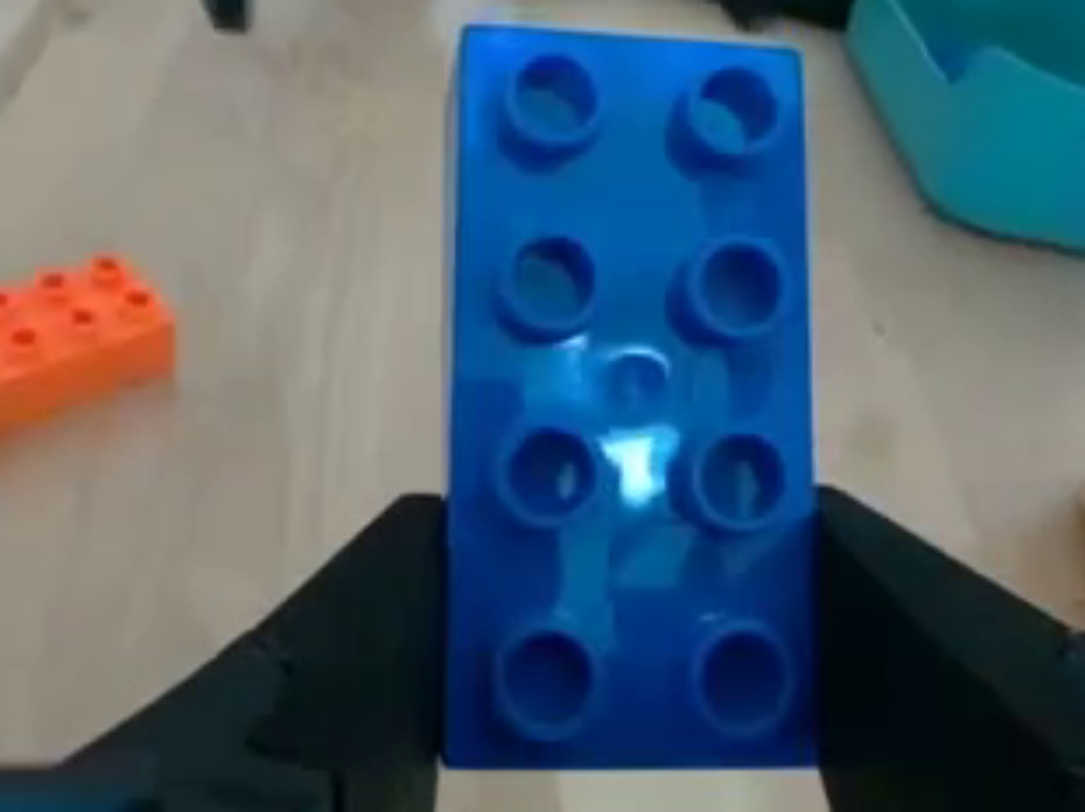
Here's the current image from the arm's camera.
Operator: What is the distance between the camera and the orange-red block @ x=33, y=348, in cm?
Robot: about 27.9 centimetres
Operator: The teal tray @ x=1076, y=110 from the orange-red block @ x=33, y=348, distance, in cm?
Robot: about 37.4 centimetres
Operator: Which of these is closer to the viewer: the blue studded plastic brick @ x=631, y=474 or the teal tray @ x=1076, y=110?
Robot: the blue studded plastic brick
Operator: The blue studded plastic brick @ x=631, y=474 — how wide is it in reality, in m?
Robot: about 0.031 metres
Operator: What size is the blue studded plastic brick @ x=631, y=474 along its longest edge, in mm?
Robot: about 65 millimetres
